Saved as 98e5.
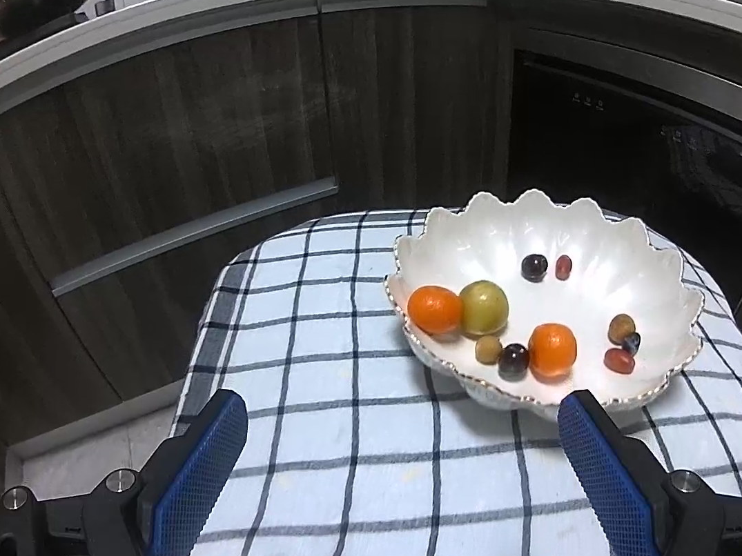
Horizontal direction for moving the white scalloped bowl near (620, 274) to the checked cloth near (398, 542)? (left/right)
Left.
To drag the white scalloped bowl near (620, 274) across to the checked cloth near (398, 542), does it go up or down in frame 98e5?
Down.
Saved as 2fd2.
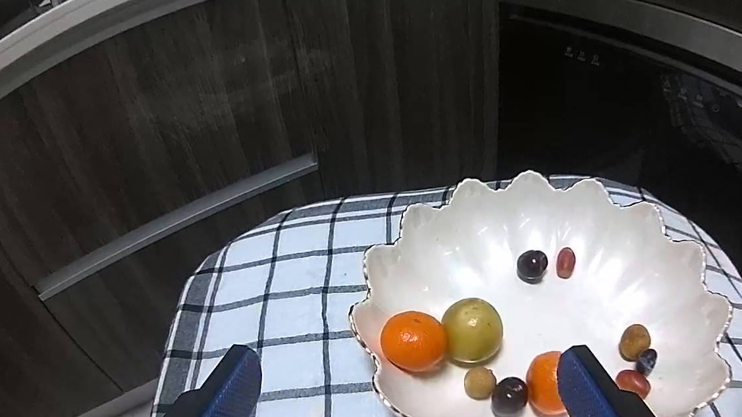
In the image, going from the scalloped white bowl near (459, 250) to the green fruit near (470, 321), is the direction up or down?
Down.
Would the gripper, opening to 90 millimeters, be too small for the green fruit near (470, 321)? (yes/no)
No.
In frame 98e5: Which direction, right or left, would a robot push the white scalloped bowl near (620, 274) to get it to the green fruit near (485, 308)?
Left.
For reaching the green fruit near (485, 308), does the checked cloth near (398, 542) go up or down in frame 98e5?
Up.
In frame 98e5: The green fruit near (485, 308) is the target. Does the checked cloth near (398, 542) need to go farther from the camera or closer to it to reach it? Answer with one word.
Farther.
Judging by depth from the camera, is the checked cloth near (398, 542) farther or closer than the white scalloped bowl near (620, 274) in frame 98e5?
Closer.
